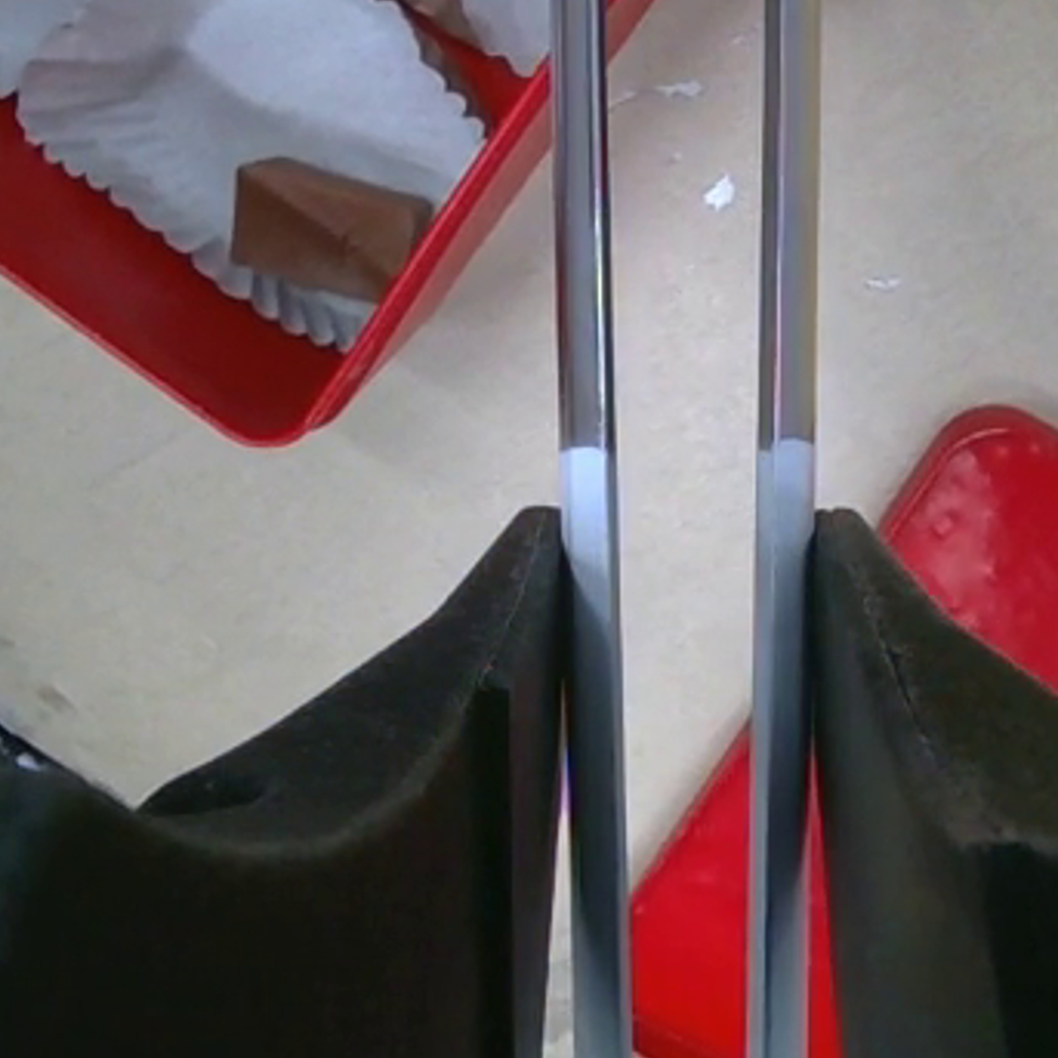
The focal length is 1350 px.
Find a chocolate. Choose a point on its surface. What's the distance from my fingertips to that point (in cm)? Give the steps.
Where the fingertips would meet: pixel (692, 533), depth ≈ 15.0 cm
Chocolate: pixel (322, 232), depth ≈ 26.0 cm
Forward = object depth − fingertip depth = 26.0 − 15.0 = 11.0 cm
Right of the fingertips ≈ -7.3 cm
Down from the fingertips ≈ -4.7 cm
Distance = √(forward² + right² + down²) = √(11.0² + (-7.3)² + (-4.7)²) = 14.0 cm
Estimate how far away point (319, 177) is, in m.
0.261
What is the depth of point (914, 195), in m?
0.261
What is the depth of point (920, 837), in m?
0.070
